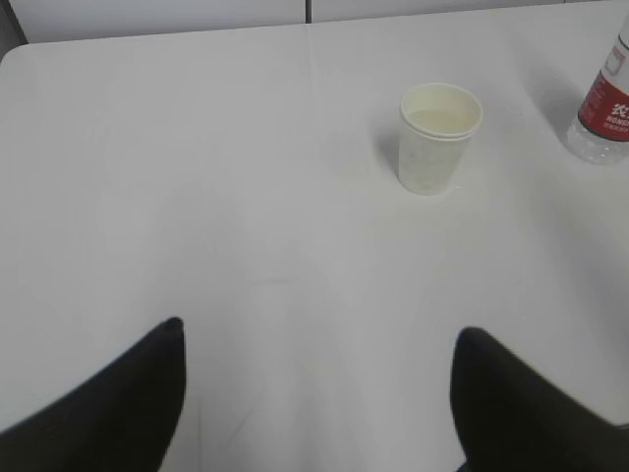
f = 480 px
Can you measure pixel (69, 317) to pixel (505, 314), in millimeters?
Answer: 347 millimeters
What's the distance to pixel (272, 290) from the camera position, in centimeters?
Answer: 40.3 centimeters
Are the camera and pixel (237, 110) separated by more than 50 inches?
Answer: nope
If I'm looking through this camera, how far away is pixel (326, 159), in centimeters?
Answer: 50.4 centimeters
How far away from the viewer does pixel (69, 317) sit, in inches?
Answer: 15.3 inches
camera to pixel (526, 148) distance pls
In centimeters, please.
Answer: 51.3 centimeters
